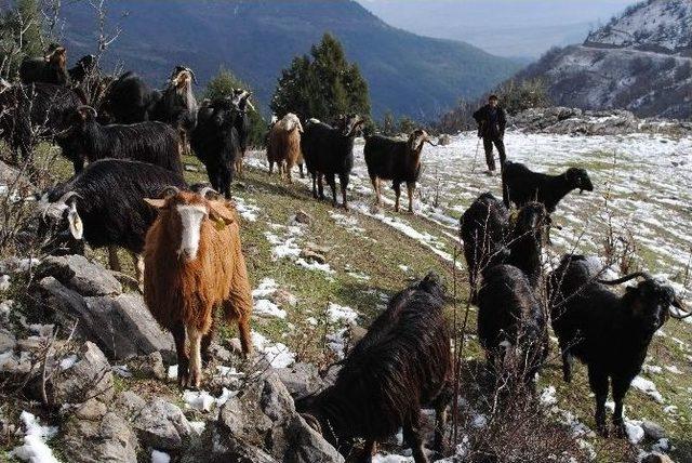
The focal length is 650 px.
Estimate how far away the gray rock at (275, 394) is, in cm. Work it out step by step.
Opposite edges: (267, 374), (293, 414)
Physical size ~ 34.9 cm
Apparent size = sqrt((293 - 267)**2 + (414 - 374)**2) = 48 px
Distance from the camera = focal length * physical size / apparent size = 650 * 34.9 / 48 = 472.6 cm
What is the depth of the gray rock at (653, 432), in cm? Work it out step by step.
Opposite edges: (642, 422), (666, 436)
Physical size ~ 32.2 cm
Apparent size = sqrt((666 - 642)**2 + (436 - 422)**2) = 28 px
Distance from the camera = focal length * physical size / apparent size = 650 * 32.2 / 28 = 747.5 cm
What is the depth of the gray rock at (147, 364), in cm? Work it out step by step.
Opposite edges: (127, 365), (165, 365)
Physical size ~ 34.2 cm
Apparent size = 165 - 127 = 38 px
Distance from the camera = focal length * physical size / apparent size = 650 * 34.2 / 38 = 585.0 cm
